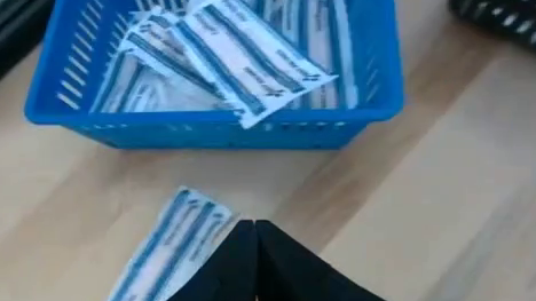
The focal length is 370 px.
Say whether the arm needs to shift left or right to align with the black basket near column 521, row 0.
Right.
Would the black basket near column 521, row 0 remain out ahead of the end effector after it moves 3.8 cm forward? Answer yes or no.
Yes.
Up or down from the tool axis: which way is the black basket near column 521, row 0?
Up.
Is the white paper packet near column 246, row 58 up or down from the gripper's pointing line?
Up.
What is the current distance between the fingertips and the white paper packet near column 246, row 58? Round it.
4 in.
